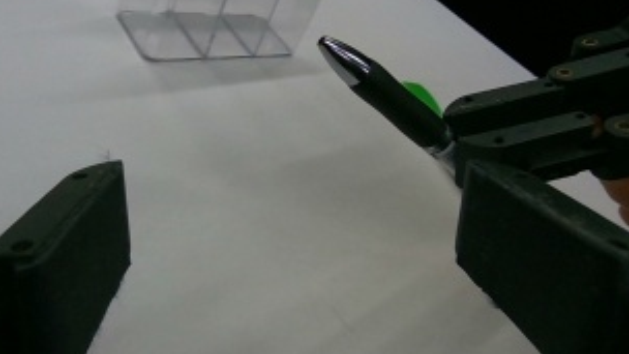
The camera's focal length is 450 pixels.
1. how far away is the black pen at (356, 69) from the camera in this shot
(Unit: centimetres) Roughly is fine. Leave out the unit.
13
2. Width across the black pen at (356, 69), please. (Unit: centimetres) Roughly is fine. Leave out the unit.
1
